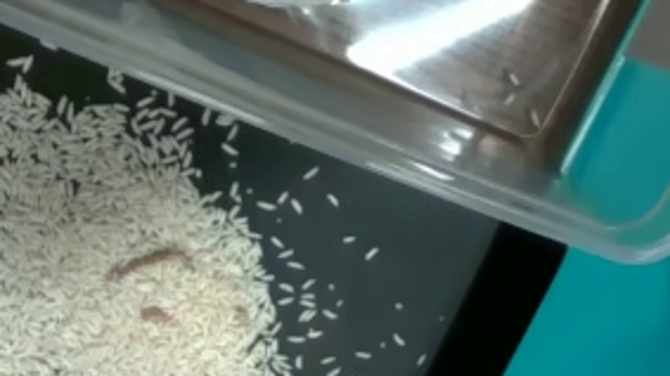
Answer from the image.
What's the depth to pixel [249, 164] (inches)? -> The depth is 11.5 in.
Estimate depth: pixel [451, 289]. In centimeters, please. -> 31.6 cm from the camera.
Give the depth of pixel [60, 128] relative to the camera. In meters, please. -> Its depth is about 0.281 m.
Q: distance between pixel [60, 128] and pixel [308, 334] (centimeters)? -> That's roughly 12.3 cm.
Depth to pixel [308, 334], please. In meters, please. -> Somewhere near 0.314 m.
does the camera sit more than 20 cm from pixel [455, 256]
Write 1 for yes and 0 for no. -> 1
